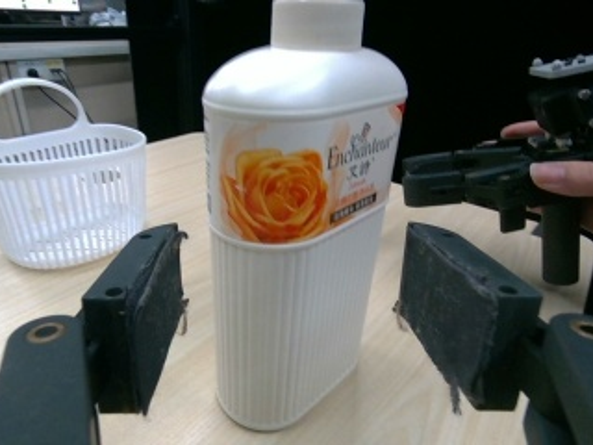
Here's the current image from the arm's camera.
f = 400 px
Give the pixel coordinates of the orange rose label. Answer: x=280, y=190
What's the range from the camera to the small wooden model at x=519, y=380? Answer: Can't see any small wooden model
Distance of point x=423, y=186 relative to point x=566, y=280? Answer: 13.9 centimeters
